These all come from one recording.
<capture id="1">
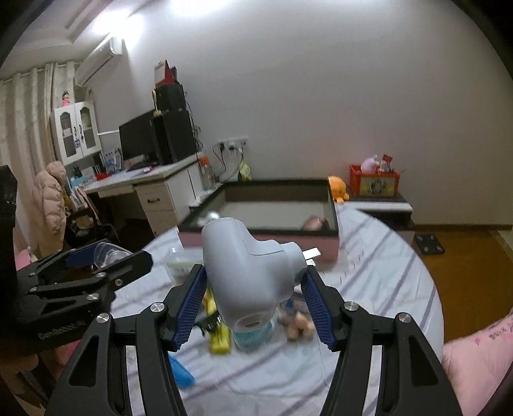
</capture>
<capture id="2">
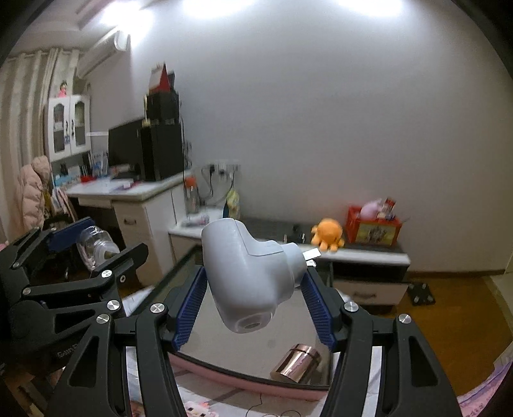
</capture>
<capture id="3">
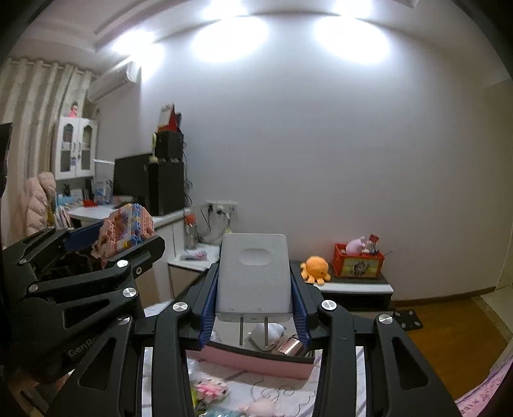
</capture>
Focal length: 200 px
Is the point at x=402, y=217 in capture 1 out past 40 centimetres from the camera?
yep
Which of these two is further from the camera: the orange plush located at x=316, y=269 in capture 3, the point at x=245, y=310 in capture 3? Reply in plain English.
Of the orange plush located at x=316, y=269 in capture 3 and the point at x=245, y=310 in capture 3, the more distant from the viewpoint is the orange plush located at x=316, y=269 in capture 3.
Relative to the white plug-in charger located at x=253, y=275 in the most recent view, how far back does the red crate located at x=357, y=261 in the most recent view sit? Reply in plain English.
Along the optical axis, the red crate located at x=357, y=261 in the most recent view is offset behind the white plug-in charger located at x=253, y=275 in the most recent view by 99.0 centimetres.
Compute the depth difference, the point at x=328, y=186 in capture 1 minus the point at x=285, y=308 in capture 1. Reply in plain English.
Subtracting the depth of the point at x=285, y=308 in capture 1 from that of the point at x=328, y=186 in capture 1 gives 24.5 centimetres.
